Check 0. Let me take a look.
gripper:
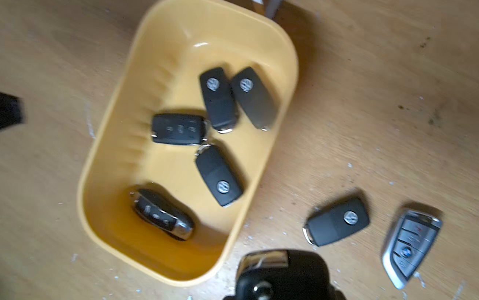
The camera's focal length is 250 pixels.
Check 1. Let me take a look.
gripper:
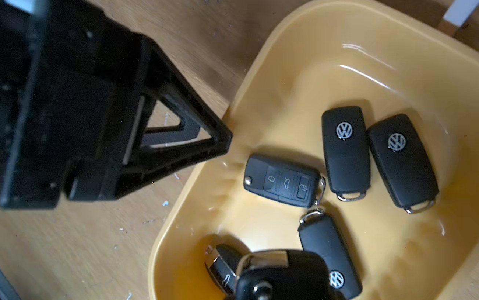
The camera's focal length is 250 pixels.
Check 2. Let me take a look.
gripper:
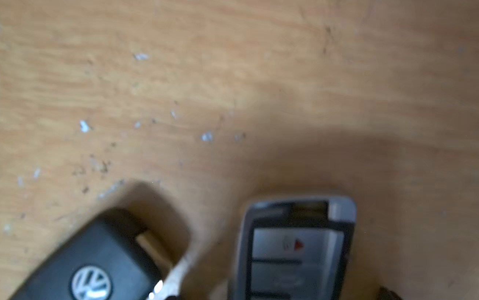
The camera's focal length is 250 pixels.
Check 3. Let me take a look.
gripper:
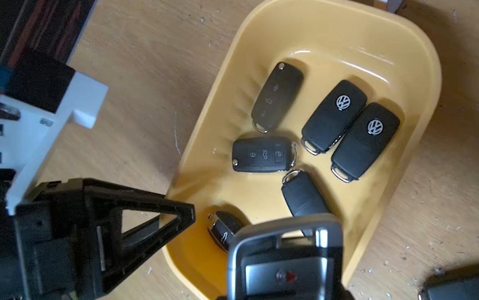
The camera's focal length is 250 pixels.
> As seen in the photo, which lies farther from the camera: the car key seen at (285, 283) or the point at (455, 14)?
point at (455, 14)
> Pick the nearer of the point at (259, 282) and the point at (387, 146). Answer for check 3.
point at (259, 282)
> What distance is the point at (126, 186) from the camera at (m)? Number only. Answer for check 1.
0.120
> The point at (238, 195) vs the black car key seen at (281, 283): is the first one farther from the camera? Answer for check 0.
yes
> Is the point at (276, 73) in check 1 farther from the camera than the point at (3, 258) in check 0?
no
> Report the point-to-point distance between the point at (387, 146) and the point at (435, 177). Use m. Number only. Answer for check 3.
0.046
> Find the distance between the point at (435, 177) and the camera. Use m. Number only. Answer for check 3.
0.189
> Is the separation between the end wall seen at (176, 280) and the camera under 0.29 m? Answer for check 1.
yes
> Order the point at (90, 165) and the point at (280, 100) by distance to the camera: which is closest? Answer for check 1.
point at (90, 165)
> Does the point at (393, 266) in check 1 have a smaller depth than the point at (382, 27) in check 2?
no
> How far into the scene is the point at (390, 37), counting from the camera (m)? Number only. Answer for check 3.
0.177
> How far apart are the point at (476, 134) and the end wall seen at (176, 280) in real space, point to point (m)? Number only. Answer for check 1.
0.234
